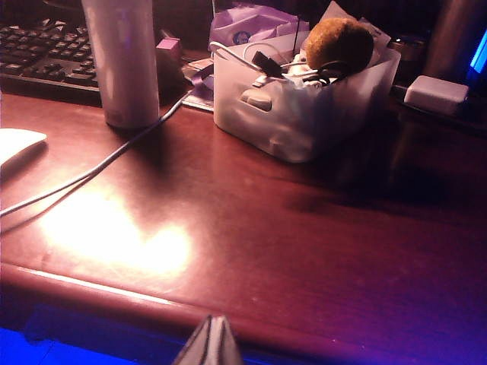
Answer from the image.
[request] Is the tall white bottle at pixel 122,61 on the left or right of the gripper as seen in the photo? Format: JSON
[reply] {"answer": "left"}
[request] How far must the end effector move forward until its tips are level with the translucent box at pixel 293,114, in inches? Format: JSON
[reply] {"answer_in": 10.9}
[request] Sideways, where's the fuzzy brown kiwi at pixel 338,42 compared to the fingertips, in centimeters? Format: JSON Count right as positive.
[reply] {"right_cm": 9.4}
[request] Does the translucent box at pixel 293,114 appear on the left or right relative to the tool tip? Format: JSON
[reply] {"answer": "right"}
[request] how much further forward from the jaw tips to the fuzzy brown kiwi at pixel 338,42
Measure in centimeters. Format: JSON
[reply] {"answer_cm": 30.4}
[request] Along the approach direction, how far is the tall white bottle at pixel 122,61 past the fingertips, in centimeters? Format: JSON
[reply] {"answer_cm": 31.7}
